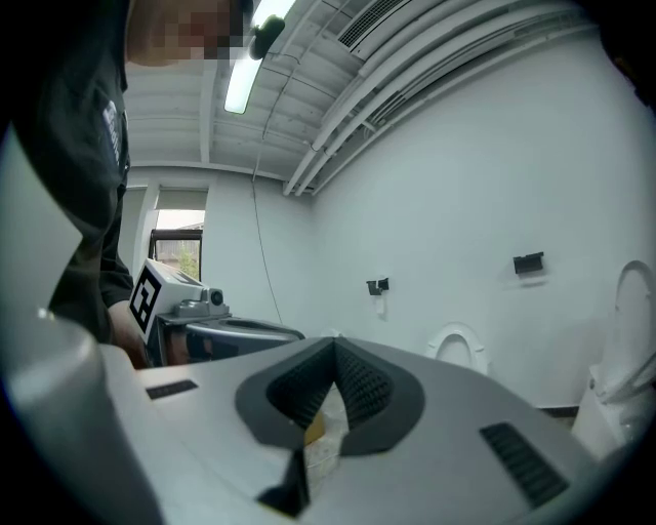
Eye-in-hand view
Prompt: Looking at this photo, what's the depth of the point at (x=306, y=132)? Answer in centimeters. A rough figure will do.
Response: 161cm

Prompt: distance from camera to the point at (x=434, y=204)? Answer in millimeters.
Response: 1011mm

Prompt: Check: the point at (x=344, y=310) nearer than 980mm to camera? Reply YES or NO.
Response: NO

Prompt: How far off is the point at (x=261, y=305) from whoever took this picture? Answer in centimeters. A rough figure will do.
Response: 177cm

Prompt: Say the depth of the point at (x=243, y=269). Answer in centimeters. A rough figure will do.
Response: 176cm

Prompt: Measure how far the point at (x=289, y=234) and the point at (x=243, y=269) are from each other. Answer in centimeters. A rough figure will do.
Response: 81cm

